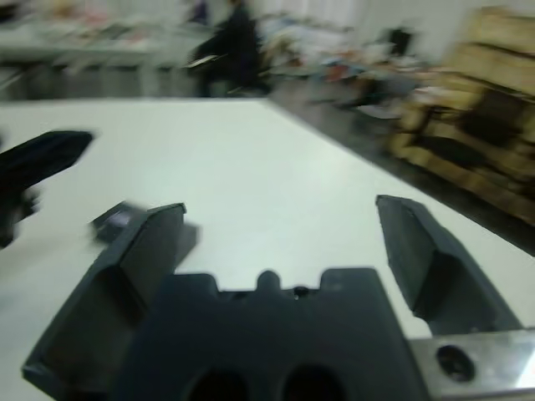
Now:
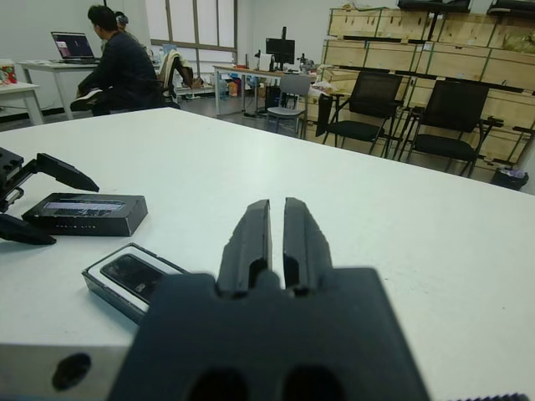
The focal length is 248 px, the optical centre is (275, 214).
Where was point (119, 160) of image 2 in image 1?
[195, 163]
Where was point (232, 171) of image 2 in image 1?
[296, 203]
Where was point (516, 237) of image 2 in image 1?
out of view
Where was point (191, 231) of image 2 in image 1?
[232, 277]
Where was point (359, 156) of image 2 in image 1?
[447, 215]
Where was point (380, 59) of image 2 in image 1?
[509, 77]
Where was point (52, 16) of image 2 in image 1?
out of view
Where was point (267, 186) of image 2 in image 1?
[326, 234]
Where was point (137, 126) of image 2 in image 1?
[222, 121]
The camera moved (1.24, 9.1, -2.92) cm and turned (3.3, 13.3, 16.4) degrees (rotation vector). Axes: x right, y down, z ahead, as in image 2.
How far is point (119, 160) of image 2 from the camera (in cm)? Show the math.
In image 1: (195, 163)
Lens distortion: small
Without the rotation = (195, 163) rotated by (-3.3, -13.3, -16.4) degrees = (116, 209)
Disparity in y = 209 - 160 = 49 px
Pixels from centre = 209 - 214 = -5 px
Depth = (focal length * move down - pixels from centre * move ahead) / disparity = (248 * 9.1 - (-5) * (-2.92)) / 49 = (2256.8 - 14.6) / 49 = 2242.2 / 49 = 45.8 cm
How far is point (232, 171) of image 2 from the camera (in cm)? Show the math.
In image 1: (296, 203)
Lens distortion: small
Without the rotation = (296, 203) rotated by (-3.3, -13.3, -16.4) degrees = (237, 220)
Disparity in y = 220 - 171 = 49 px
Pixels from centre = 220 - 214 = 6 px
Depth = (focal length * move down - pixels from centre * move ahead) / disparity = (248 * 9.1 - 6 * (-2.92)) / 49 = (2256.8 - (-17.52)) / 49 = 2274.32 / 49 = 46.4 cm
